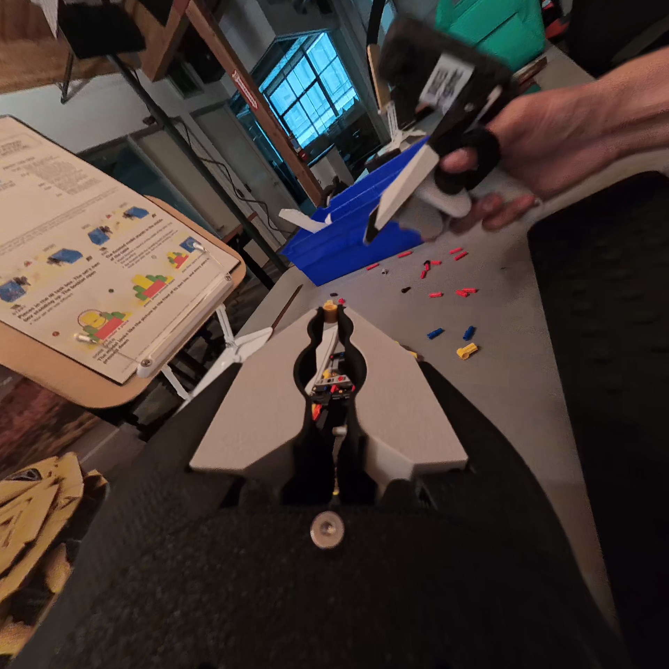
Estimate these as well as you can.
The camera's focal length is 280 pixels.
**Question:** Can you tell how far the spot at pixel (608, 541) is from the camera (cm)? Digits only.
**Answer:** 12.2

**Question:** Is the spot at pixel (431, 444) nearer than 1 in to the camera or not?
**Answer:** no

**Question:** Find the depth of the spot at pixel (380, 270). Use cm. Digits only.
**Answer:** 47.9

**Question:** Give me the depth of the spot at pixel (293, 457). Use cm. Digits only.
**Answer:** 7.0

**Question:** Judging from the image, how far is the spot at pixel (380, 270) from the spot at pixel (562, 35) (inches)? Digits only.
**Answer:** 123.4

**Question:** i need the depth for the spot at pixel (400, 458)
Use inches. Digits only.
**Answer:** 2.6

